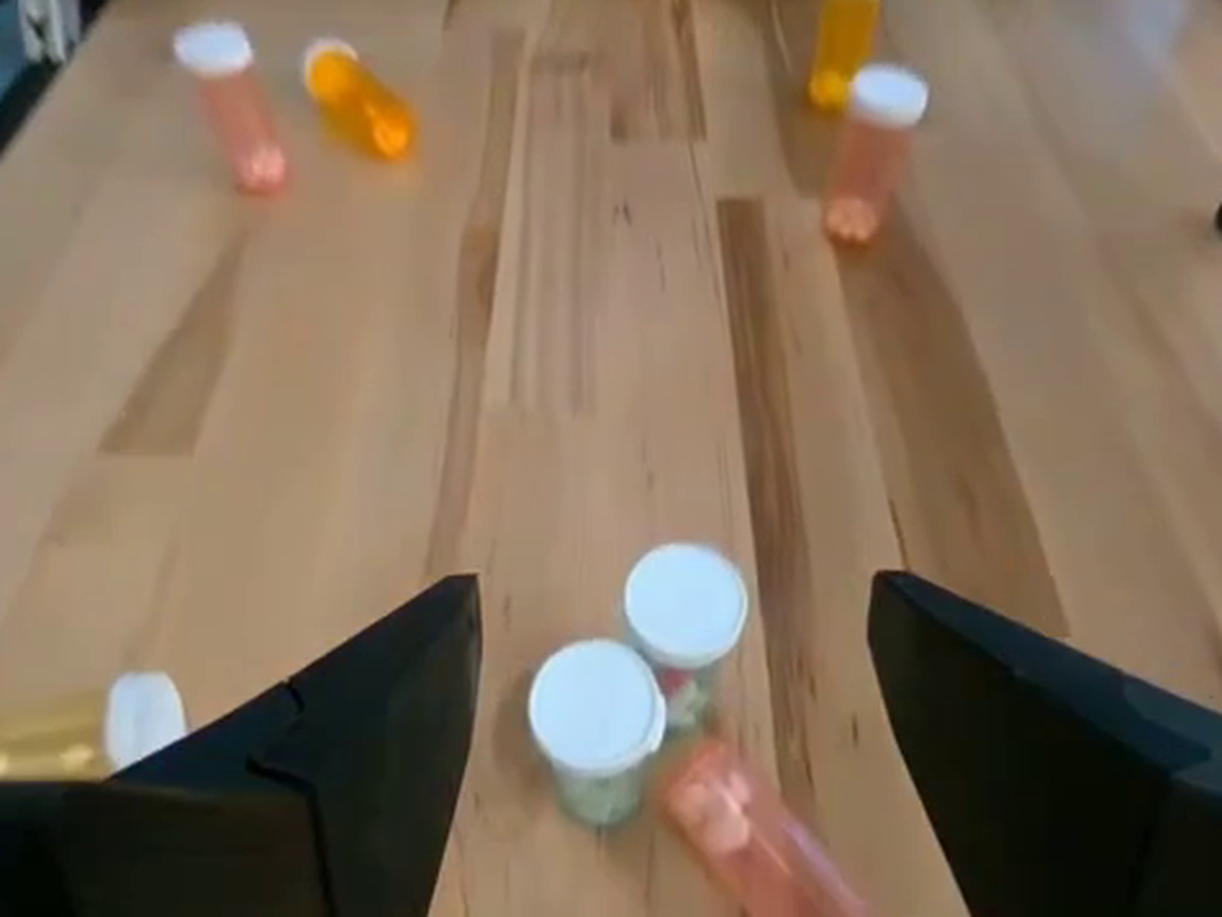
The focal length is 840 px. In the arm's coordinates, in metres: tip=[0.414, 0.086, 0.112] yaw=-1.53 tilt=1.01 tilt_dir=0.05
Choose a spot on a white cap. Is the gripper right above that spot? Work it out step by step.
White cap: at (686, 592)
Spot straight below the gripper: (661, 836)
Error right in the image ≈ 0.004 m
Error up in the image ≈ 0.035 m
Image right, in the arm's axes = (cos(yaw), sin(yaw)) = (cos(-1.53), sin(-1.53)) = (0.041, -0.999)
Image up, in the arm's axes = (-sin(yaw), cos(yaw)) = (0.999, 0.041)
Move = error right × image right + error up × image up = 0.004 × (0.041, -0.999) + 0.035 × (0.999, 0.041) = (0.035, -0.003) m
Target = tip + move = (0.414, 0.086) + (0.035, -0.003) = (0.449, 0.083) m
Length of the move = √(0.035² + (-0.003)²) = 0.035 m
Lined up (within 0.02 m)? 0.035 ≥ 0.02, so no
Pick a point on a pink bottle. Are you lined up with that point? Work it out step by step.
Pink bottle: at (766, 859)
Spot straight below the gripper: (661, 836)
Error right in the image ≈ 0.025 m
Error up in the image ≈ -0.005 m
Image right, in the arm's axes = (cos(yaw), sin(yaw)) = (cos(-1.53), sin(-1.53)) = (0.041, -0.999)
Image up, in the arm's axes = (-sin(yaw), cos(yaw)) = (0.999, 0.041)
Move = error right × image right + error up × image up = 0.025 × (0.041, -0.999) + (-0.005) × (0.999, 0.041) = (-0.004, -0.025) m
Target = tip + move = (0.414, 0.086) + (-0.004, -0.025) = (0.410, 0.061) m
Length of the move = √((-0.004)² + (-0.025)²) = 0.025 m
Lined up (within 0.02 m)? 0.025 ≥ 0.02, so no
